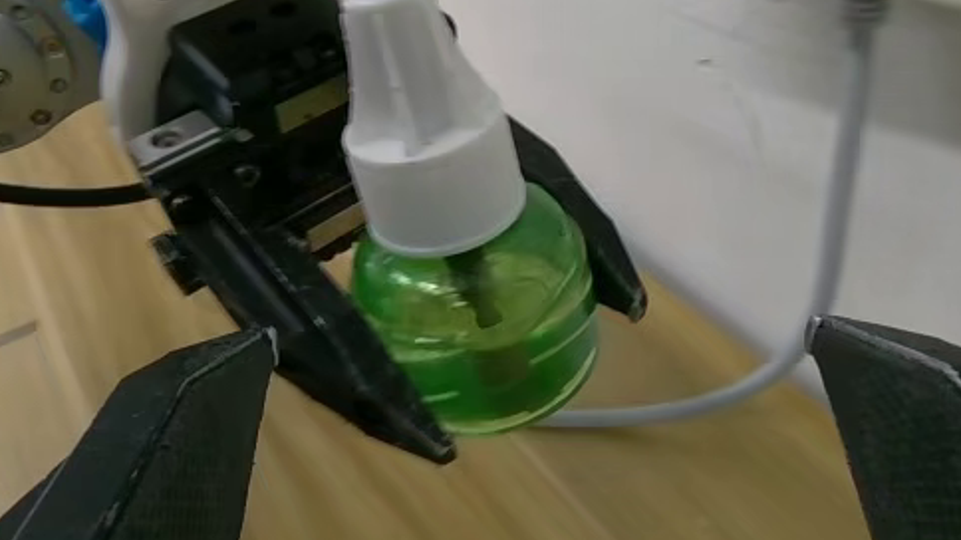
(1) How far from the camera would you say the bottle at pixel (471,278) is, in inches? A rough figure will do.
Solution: 5 inches
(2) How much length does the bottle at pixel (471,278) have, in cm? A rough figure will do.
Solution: 7 centimetres
